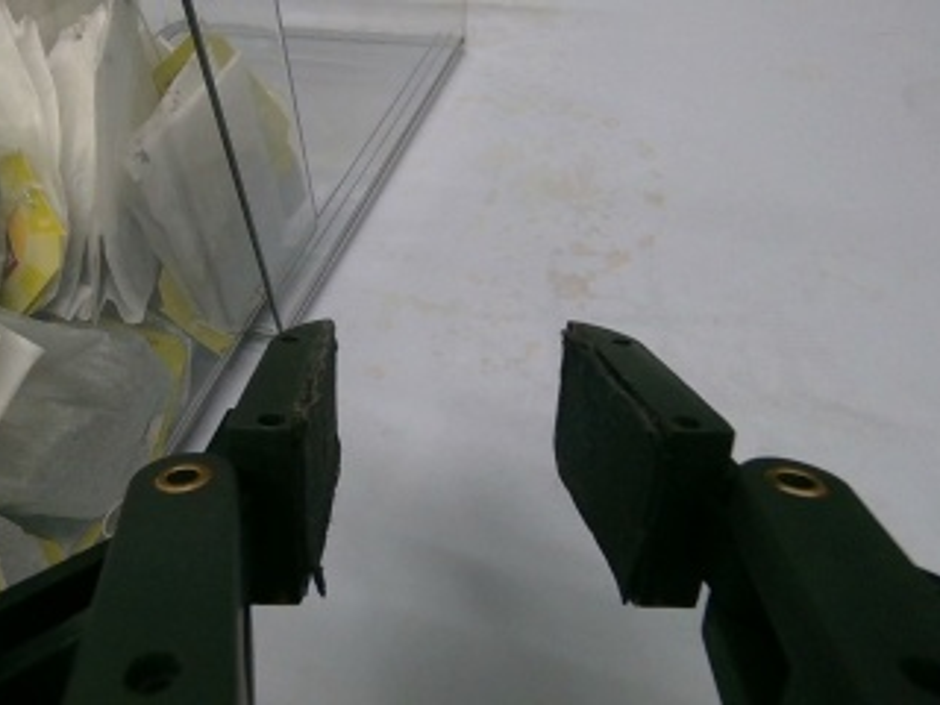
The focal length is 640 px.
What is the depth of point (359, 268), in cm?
18.9
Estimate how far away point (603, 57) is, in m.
0.27
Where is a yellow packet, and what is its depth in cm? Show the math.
Pixel: (36, 224)
Edge pixels: (32, 171), (32, 306)
Apparent span = 306 - 171 = 135 px
Actual span ≈ 2.4 cm
Distance from the camera = focal length · actual span / apparent span = 640 · 2.4 / 135 = 11.4 cm
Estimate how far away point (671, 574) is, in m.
0.08
